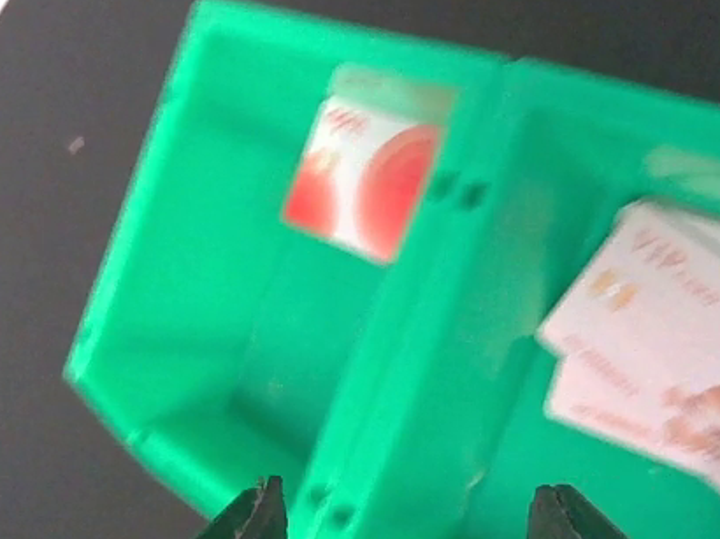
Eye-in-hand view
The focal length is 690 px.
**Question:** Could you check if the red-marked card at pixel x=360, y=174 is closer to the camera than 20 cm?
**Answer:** no

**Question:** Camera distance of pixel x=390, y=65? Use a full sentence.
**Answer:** The depth at pixel x=390, y=65 is 18.7 cm.

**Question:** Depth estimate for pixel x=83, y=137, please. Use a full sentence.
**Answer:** In camera coordinates, pixel x=83, y=137 has a depth of 39.5 cm.

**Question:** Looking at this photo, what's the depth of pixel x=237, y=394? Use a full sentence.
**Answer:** The camera sees pixel x=237, y=394 at a depth of 30.2 cm.

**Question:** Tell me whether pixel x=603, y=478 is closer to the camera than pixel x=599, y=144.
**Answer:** no

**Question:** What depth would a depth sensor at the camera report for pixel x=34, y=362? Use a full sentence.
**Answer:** The distance from the camera to pixel x=34, y=362 is 39.1 cm.

